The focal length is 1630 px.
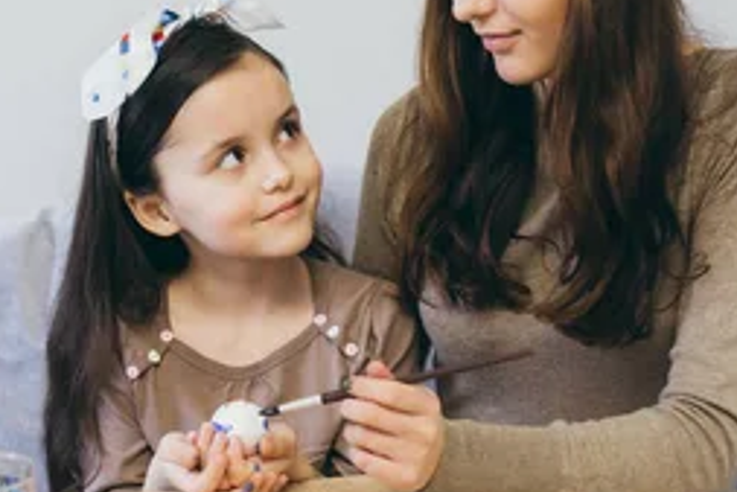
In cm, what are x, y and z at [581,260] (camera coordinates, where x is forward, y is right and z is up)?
(165, 21, -1)

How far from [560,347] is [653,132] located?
9.8 inches

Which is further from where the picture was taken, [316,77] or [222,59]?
[316,77]

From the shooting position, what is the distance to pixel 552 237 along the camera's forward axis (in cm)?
170

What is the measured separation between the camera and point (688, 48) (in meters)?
1.72

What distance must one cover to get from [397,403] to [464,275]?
0.42 metres

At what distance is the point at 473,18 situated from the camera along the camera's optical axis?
1.61 meters

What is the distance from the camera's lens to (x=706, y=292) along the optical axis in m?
1.55

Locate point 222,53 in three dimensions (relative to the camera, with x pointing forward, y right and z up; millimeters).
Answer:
(1687, -151, 200)

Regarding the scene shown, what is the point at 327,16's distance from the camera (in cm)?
238

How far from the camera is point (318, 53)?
2388 mm

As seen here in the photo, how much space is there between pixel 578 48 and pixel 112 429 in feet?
2.02

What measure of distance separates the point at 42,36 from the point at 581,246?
93 centimetres

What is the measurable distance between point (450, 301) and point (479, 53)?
264mm

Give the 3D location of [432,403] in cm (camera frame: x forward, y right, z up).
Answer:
(134, 5, -13)

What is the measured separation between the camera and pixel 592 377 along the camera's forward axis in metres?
1.72

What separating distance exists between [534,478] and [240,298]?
52 centimetres

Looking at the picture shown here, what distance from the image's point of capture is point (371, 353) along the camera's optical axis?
1773 millimetres

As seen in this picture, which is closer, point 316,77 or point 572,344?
point 572,344

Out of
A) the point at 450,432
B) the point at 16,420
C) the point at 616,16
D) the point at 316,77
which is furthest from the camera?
the point at 316,77

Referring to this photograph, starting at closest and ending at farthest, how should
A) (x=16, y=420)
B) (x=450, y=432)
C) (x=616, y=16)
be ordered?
(x=450, y=432), (x=616, y=16), (x=16, y=420)

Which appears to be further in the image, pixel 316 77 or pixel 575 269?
pixel 316 77

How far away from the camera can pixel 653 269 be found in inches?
64.1
